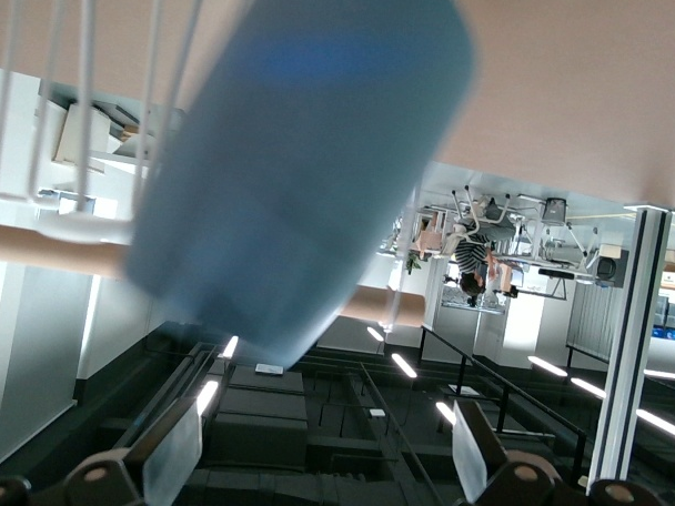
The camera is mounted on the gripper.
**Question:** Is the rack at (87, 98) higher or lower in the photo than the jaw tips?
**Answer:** Higher.

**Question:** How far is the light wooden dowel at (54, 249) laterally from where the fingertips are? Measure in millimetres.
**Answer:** 103 left

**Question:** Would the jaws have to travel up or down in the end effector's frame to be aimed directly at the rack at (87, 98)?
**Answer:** up

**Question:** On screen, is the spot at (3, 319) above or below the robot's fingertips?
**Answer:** Above.

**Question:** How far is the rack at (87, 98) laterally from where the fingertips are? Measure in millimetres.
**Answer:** 219 left

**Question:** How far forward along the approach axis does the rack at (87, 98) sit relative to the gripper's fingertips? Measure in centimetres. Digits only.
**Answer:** 21.3

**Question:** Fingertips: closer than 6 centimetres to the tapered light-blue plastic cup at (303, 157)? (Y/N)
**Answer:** N.

